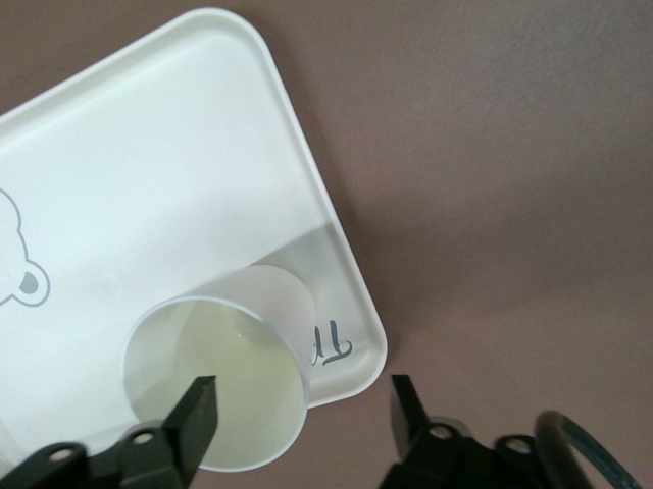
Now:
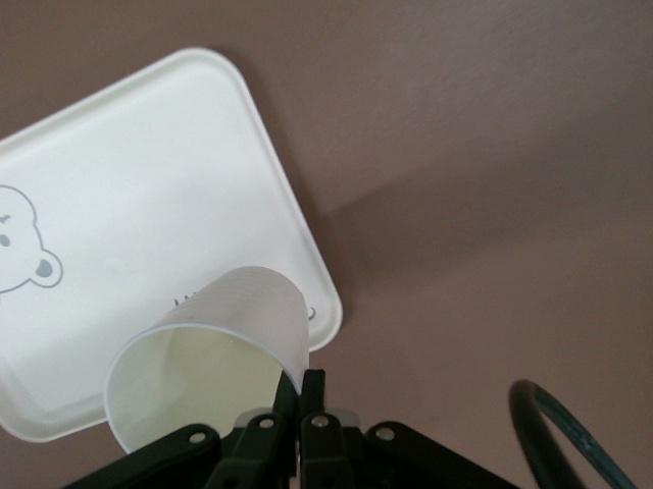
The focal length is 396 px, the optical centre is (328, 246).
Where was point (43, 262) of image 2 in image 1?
[28, 275]
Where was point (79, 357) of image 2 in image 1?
[66, 390]
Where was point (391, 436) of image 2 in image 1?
on the gripper
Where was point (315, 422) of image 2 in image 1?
on the gripper
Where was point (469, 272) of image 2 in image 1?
[556, 301]
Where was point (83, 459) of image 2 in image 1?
out of view
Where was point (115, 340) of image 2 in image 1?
[109, 372]
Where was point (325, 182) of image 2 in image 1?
[370, 182]
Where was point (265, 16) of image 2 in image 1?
out of view
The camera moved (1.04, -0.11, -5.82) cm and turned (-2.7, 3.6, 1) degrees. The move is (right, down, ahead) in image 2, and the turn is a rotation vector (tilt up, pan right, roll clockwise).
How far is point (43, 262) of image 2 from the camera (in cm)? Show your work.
Match in image 1: (28, 275)
Lens distortion: small
Corrected for the turn = (28, 275) rotated by (2.7, -3.6, -1) degrees = (-12, 263)
Parallax in x = -12 - 43 = -55 px
Pixels from centre = -12 - 328 = -340 px
Depth = (focal length * move right - pixels from centre * move ahead) / parallax = (396 * 1.04 - (-340) * (-5.82)) / (-55) = (411.84 - 1978.8) / (-55) = -1566.96 / (-55) = 28.5 cm
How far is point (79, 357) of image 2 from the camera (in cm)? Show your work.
Match in image 1: (66, 390)
Lens distortion: small
Corrected for the turn = (66, 390) rotated by (2.7, -3.6, -1) degrees = (36, 380)
Parallax in x = 36 - 79 = -43 px
Pixels from centre = 36 - 328 = -292 px
Depth = (focal length * move right - pixels from centre * move ahead) / parallax = (396 * 1.04 - (-292) * (-5.82)) / (-43) = (411.84 - 1699.44) / (-43) = -1287.6 / (-43) = 29.9 cm
